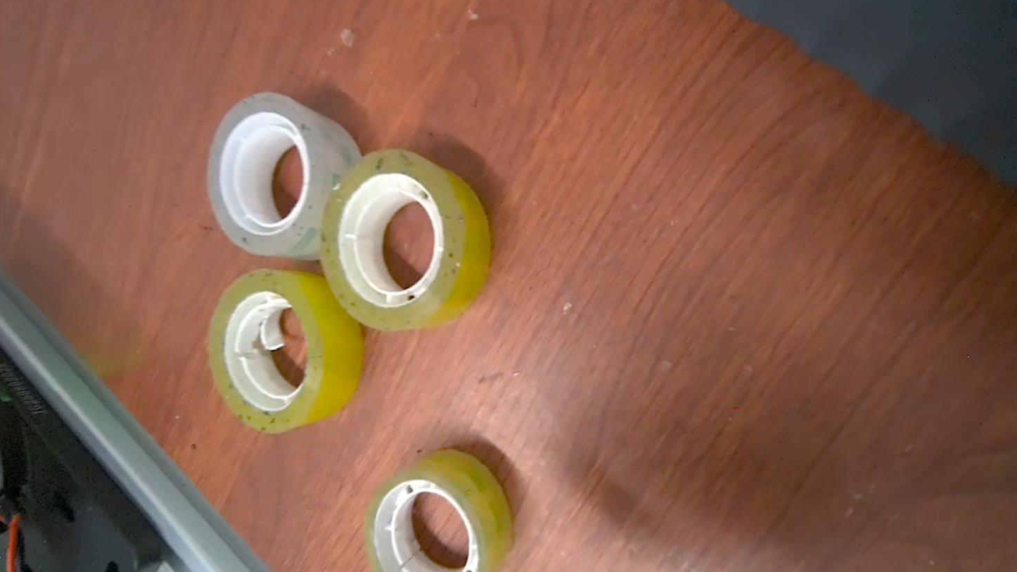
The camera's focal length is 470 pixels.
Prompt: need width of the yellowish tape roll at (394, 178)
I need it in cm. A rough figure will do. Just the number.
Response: 5

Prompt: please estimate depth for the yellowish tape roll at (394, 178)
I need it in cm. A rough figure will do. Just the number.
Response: 13

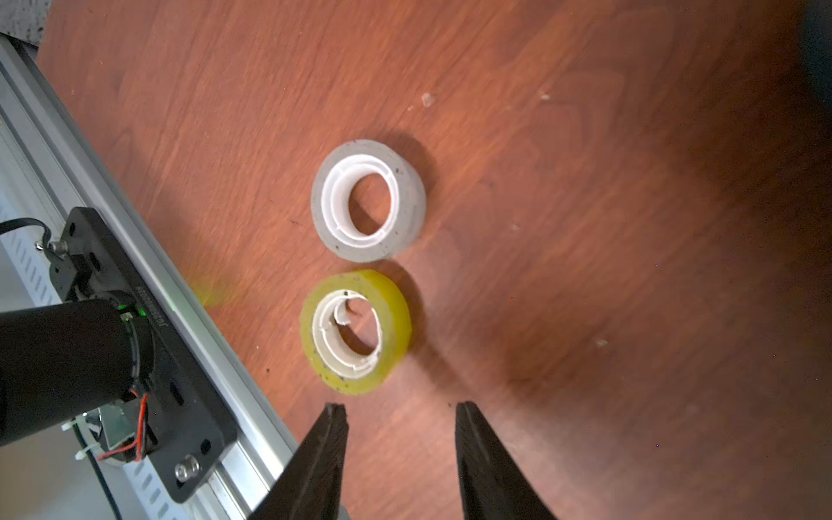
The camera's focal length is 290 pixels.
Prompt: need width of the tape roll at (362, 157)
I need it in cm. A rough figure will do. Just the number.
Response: 5

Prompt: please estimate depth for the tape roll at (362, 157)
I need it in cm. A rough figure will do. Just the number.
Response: 12

